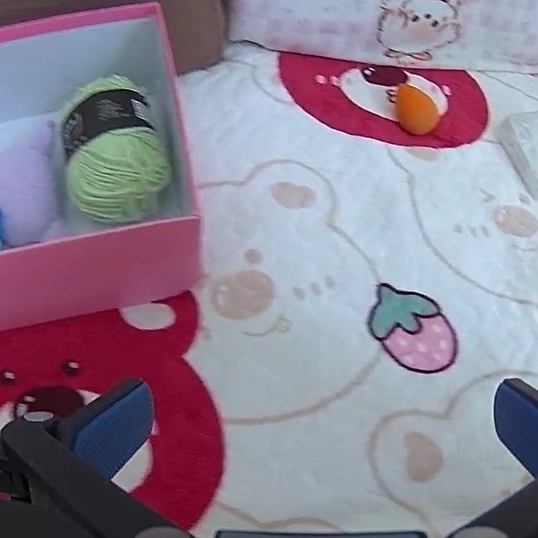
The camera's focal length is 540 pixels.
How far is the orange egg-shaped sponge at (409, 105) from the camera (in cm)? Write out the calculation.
Physical span ≈ 5.3 cm
Edge pixels: (395, 91), (433, 130)
Apparent span = √((433 - 395)² + (130 - 91)²) = 54 px
Depth = focal length · physical span / apparent span = 540 · 5.3 / 54 = 53.0 cm
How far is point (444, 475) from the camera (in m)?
0.347
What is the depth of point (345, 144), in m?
0.486
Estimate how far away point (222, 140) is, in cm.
46.1
